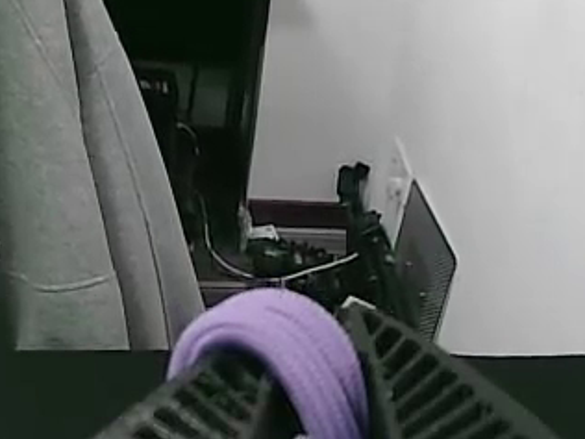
**Question:** Figure out whether the strap at [284, 356] or the spot at pixel [497, 308] is nearer the camera.
**Answer:** the strap at [284, 356]

**Question:** Given the spot at pixel [400, 238] and the spot at pixel [493, 95], return the one closer to the camera.
**Answer:** the spot at pixel [493, 95]

**Question:** I'm wondering how far the strap at [284, 356] is from the spot at pixel [400, 238].
**Answer:** approximately 152 cm

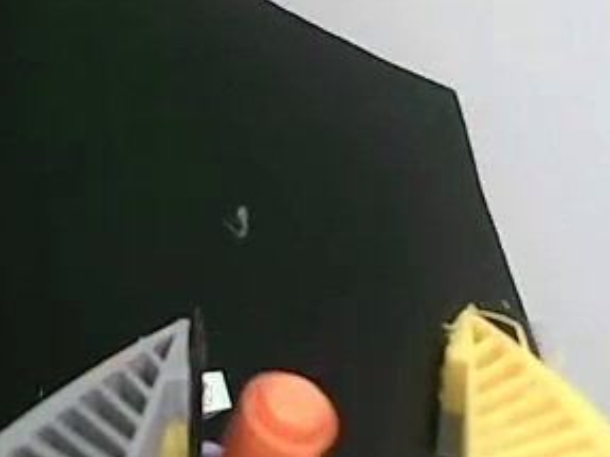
**Question:** Figure out whether the spot at pixel [392, 24] or the spot at pixel [598, 362] is nearer the camera.
**Answer:** the spot at pixel [598, 362]

**Question:** Given the spot at pixel [487, 360] and the spot at pixel [472, 100], return the one closer to the camera.
**Answer:** the spot at pixel [487, 360]

**Question:** I'm wondering how far the spot at pixel [598, 362] is from the spot at pixel [472, 100].
**Answer:** approximately 22 cm

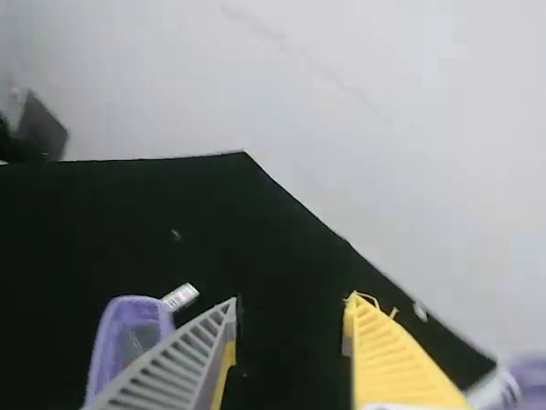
**Question:** Figure out whether the spot at pixel [235, 209] or the white eraser at [180, 297] is nearer the camera.
**Answer:** the white eraser at [180, 297]

**Question:** Given the spot at pixel [400, 376] and the spot at pixel [49, 376], return the one closer to the camera.
**Answer:** the spot at pixel [400, 376]

**Question:** I'm wondering how far the white eraser at [180, 297] is from the spot at pixel [400, 375].
**Answer:** approximately 40 cm

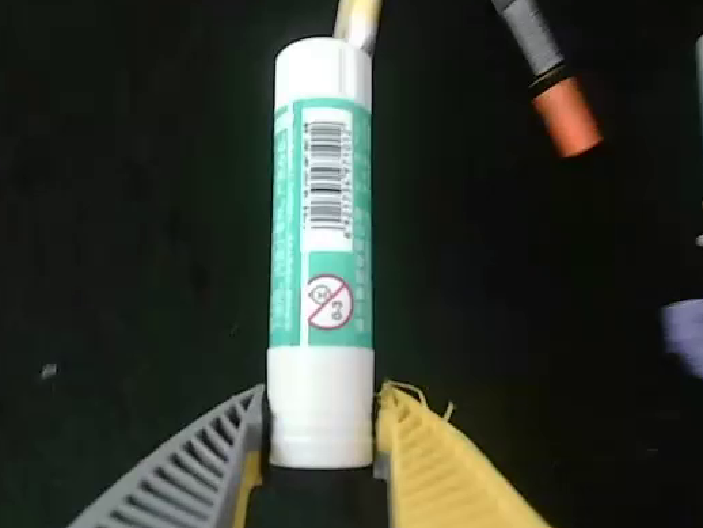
**Question:** Figure out whether the spot at pixel [563, 426] or the glue stick at [322, 253] is nearer the camera.
**Answer:** the glue stick at [322, 253]

**Question:** I'm wondering how far the spot at pixel [559, 236] is from the glue stick at [322, 253].
**Answer:** approximately 13 cm

